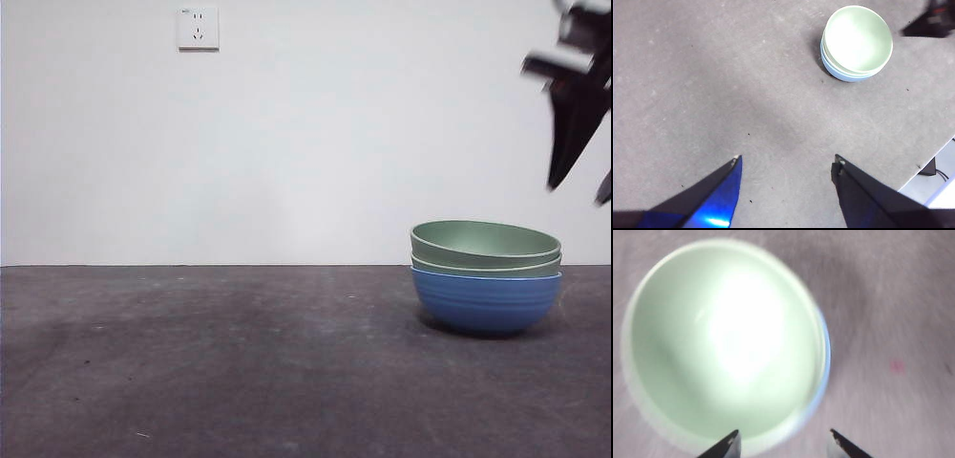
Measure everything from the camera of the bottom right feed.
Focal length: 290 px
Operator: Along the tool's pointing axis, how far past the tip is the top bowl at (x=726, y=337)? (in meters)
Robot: 0.135
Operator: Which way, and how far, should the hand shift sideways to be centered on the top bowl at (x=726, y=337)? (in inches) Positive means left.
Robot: 2.0
